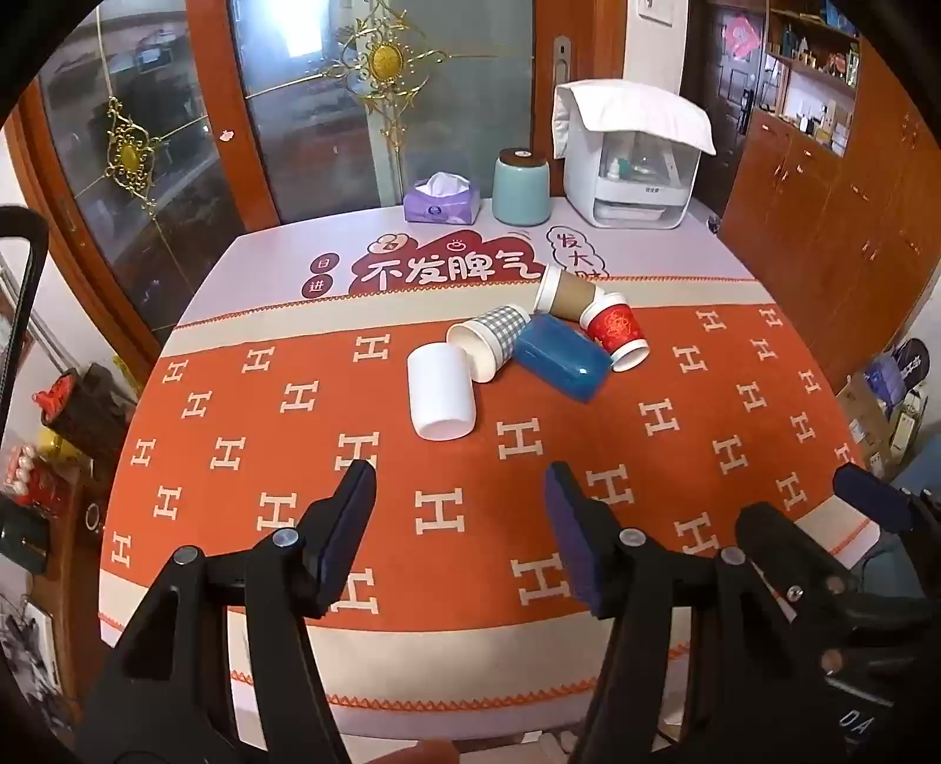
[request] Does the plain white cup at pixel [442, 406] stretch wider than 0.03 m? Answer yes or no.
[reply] Yes.
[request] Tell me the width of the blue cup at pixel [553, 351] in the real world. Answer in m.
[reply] 0.066 m.
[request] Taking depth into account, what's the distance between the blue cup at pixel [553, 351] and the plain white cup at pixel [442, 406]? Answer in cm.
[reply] 13.6 cm.
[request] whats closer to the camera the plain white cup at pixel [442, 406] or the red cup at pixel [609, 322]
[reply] The plain white cup.
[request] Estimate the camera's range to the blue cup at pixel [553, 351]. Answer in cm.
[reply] 38.7 cm.
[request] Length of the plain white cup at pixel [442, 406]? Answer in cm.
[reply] 10.3 cm.
